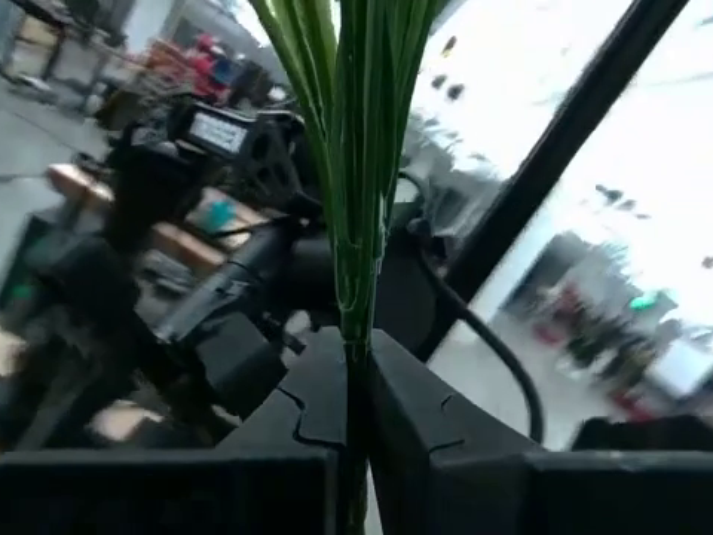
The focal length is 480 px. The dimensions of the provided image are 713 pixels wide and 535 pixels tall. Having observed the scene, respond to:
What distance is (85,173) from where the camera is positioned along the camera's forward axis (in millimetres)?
1568

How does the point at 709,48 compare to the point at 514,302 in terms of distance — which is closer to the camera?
the point at 709,48

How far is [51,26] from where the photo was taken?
4.572m

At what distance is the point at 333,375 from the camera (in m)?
0.081

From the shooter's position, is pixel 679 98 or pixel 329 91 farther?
pixel 679 98

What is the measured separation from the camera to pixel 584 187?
4906 mm

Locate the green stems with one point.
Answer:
(348,164)

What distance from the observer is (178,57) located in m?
4.870

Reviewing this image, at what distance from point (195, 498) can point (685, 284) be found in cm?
546.0

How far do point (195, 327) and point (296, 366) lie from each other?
17.9 centimetres

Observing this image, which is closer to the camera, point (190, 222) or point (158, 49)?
point (190, 222)

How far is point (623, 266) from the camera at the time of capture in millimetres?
4925

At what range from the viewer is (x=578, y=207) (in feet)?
16.445

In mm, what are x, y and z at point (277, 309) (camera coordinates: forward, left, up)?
(281, 47, -25)

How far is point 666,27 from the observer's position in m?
0.455

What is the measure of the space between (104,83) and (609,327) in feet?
18.911

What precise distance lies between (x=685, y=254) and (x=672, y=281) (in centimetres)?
27.7

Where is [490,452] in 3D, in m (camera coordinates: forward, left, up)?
(0.059, -0.016, -0.022)
